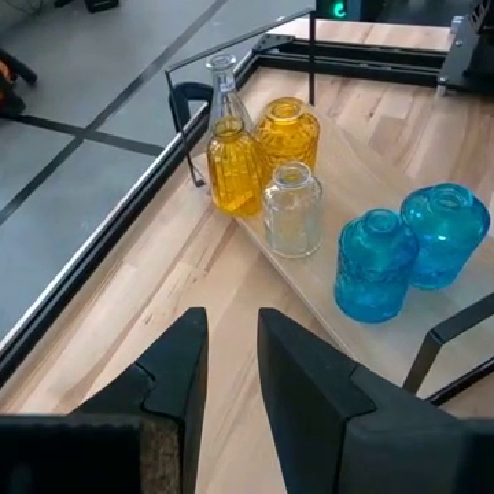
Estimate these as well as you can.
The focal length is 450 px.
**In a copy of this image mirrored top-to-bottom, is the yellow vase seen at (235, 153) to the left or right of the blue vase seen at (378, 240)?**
left

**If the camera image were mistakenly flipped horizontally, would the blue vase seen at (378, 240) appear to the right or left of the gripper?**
left

